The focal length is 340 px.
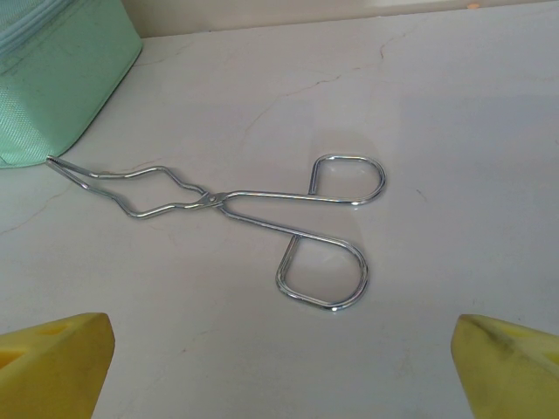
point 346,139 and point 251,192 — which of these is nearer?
point 251,192

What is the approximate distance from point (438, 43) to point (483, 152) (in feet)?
0.47

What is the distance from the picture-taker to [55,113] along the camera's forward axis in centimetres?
27.4

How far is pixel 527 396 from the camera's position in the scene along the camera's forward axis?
67 mm

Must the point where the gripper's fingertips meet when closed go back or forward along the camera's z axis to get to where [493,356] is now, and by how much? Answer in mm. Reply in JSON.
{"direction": "back", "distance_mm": 17}

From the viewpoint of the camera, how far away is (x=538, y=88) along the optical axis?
0.24 meters

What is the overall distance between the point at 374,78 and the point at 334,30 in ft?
0.34

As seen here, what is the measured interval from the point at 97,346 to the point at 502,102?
0.28m

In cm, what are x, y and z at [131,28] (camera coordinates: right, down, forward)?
(-16.1, -19.9, 37.3)

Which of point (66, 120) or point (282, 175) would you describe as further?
point (66, 120)

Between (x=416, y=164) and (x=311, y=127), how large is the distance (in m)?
0.08

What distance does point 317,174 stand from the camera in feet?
0.74

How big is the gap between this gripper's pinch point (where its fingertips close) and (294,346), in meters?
0.07

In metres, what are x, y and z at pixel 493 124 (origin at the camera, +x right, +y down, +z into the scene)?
(0.144, -0.057, 0.227)

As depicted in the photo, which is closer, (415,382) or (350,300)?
(415,382)

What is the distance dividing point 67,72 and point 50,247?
15.4 centimetres

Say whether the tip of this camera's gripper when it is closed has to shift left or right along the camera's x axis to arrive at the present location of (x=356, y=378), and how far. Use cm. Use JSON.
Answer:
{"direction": "right", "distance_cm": 3.2}

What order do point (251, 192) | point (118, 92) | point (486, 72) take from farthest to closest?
point (118, 92) → point (486, 72) → point (251, 192)

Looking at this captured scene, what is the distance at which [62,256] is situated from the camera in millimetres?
218

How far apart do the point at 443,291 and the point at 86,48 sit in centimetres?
34.1

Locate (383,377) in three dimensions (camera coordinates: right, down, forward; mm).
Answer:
(45, 71, 144)

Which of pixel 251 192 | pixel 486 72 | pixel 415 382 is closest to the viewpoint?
pixel 415 382

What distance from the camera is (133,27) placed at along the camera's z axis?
14.81 inches

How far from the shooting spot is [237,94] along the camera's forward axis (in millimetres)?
303

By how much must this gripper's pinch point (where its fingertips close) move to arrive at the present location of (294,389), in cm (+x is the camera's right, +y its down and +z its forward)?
(0.6, 4.4, 5.3)

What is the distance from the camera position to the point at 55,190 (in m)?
0.26

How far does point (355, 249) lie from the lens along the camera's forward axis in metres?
0.18
